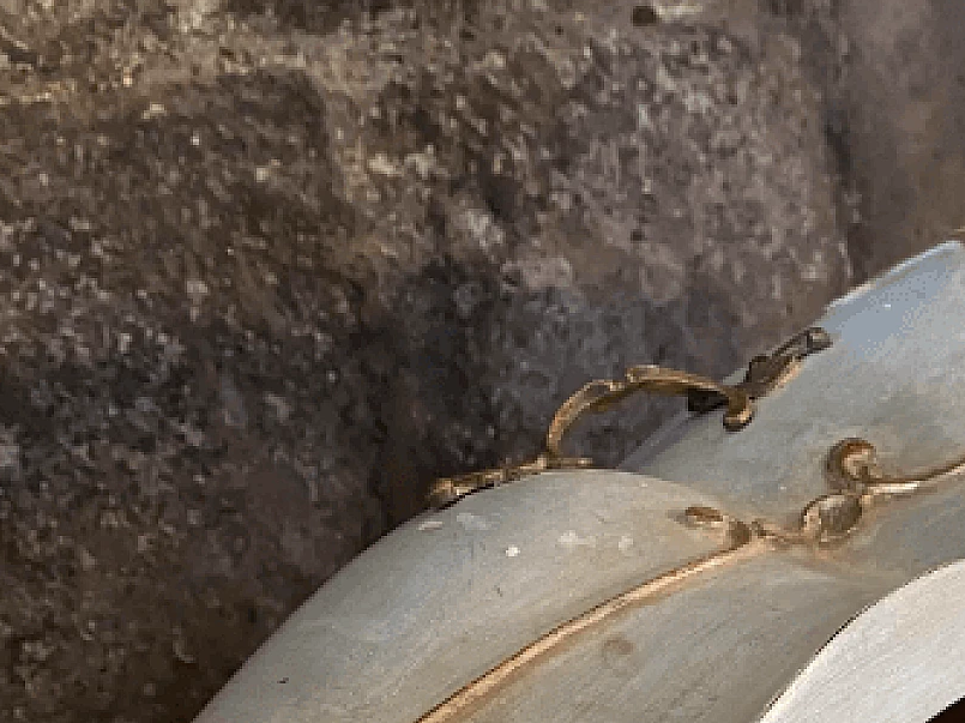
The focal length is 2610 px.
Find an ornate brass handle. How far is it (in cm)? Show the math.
Pixel: (645, 384)
Edge pixels: (430, 488), (832, 341)
Span in the image = sqrt((832 - 430)**2 + (488 - 341)**2) = 428 px
Real span ~ 12.2 cm
Distance = focal length * real span / span in the image = 2610 * 12.2 / 428 = 74.4 cm
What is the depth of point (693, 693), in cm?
60.0
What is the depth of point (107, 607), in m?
0.944
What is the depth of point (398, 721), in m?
0.614
